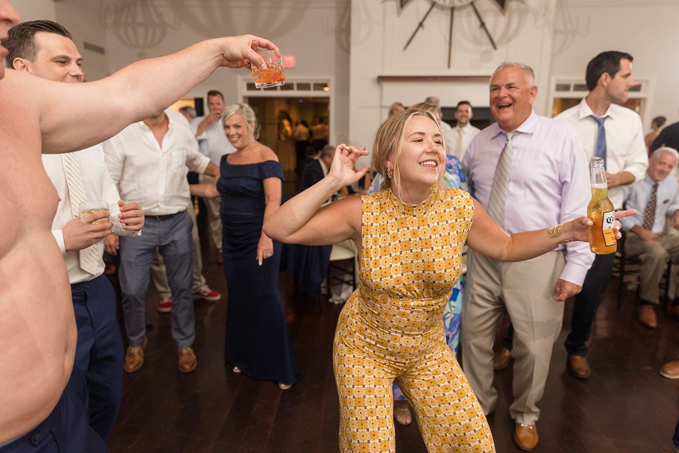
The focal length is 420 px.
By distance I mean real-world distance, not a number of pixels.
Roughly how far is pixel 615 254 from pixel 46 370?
14.7 feet

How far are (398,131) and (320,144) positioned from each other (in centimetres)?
913

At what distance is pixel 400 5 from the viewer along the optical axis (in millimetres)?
6854

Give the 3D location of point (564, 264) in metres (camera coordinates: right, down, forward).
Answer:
(1.08, 0.18, 2.03)

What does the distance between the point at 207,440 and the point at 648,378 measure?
266cm

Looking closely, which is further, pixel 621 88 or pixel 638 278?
pixel 638 278

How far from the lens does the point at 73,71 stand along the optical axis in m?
1.47

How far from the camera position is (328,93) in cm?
770

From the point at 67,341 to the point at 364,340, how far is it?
870 millimetres

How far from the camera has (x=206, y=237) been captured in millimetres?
6083

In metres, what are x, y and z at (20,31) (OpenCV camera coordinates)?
(-1.09, -0.66, 1.43)

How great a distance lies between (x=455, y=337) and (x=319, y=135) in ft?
28.7

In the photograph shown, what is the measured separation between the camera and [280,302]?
2.48 metres

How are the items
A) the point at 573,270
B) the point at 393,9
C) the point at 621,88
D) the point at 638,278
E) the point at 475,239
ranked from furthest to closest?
1. the point at 393,9
2. the point at 638,278
3. the point at 621,88
4. the point at 573,270
5. the point at 475,239

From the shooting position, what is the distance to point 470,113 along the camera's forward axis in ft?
17.3

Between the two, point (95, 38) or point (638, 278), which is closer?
point (638, 278)

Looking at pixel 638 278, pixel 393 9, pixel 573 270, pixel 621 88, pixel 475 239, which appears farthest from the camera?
pixel 393 9

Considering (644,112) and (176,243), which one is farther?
(644,112)

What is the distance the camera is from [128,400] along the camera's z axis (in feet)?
7.87

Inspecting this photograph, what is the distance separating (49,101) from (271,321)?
1.91 meters

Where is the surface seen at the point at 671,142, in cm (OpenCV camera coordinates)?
(307, -78, 390)

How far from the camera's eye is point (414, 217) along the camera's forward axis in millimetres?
1410

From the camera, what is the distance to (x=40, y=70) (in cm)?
143
